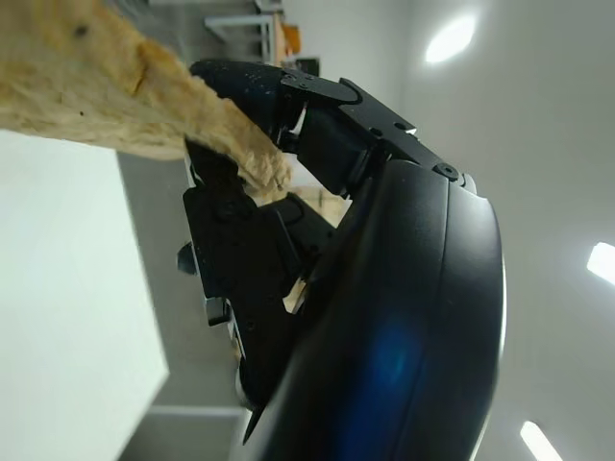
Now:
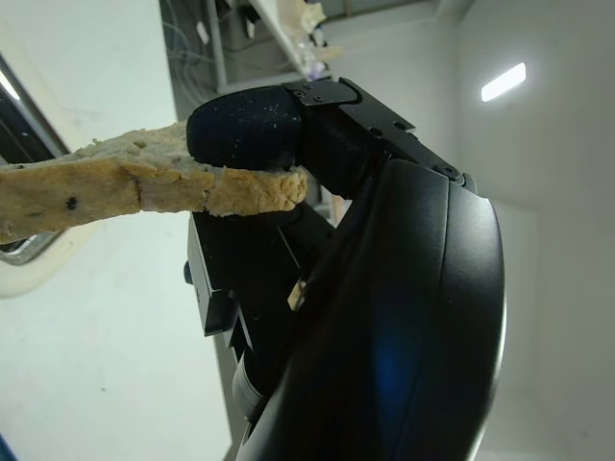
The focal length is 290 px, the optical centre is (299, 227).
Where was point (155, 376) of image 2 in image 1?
[56, 289]
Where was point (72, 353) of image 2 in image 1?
out of view
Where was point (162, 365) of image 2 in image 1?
[66, 278]
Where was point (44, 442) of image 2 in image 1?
out of view
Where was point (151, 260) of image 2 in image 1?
[43, 147]
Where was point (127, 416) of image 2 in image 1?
[18, 330]
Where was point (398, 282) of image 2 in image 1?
on the gripper
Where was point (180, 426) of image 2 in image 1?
[93, 348]
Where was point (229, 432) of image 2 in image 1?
[155, 357]
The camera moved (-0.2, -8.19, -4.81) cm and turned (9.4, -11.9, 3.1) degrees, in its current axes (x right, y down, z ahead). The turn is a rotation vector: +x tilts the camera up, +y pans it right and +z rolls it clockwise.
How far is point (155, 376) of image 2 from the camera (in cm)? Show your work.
In image 1: (56, 289)
Lens distortion: small
Corrected for the turn = (56, 289) rotated by (-9.4, 11.9, -3.1) degrees = (140, 340)
Shift in y = 340 - 376 = -36 px
Pixels from centre = 340 - 227 = 113 px
Depth = (focal length * move down - pixels from centre * move ahead) / shift = (290 * (-8.19) - 113 * (-4.81)) / (-36) = (-2375.1 - (-543.53)) / (-36) = -1831.57 / (-36) = 50.9 cm
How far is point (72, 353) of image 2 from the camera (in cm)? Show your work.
In image 1: out of view, so can't triangulate
Depth by eye ~ 36.7 cm
